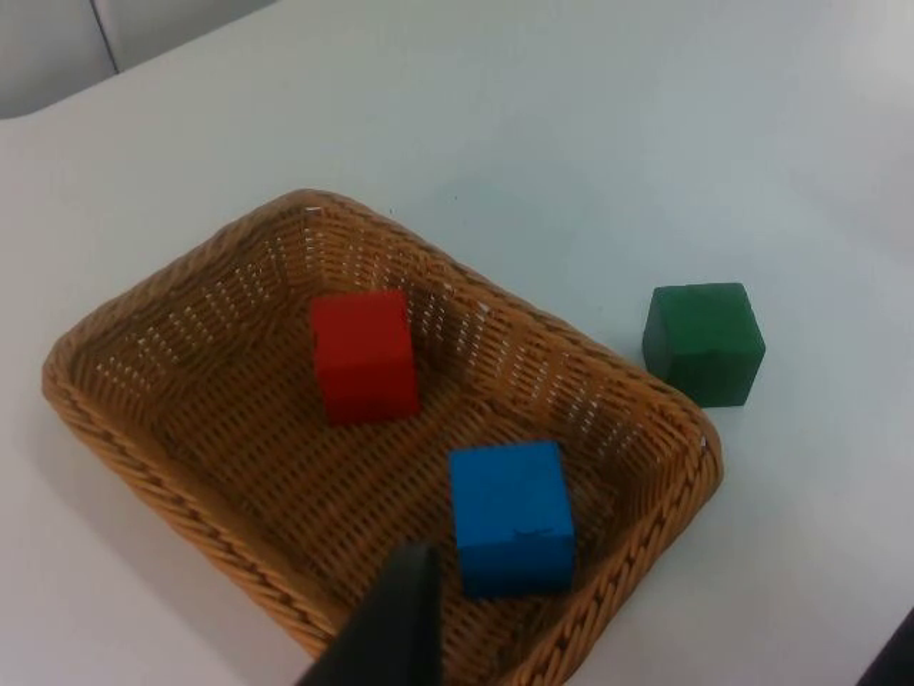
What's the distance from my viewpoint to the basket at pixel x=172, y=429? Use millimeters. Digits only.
469
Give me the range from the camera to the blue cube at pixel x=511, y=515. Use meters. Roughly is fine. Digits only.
0.38
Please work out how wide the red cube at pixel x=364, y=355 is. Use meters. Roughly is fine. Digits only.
0.05
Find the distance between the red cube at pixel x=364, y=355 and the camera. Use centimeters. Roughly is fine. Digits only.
44
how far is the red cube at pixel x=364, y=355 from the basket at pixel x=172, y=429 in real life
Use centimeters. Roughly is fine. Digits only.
12
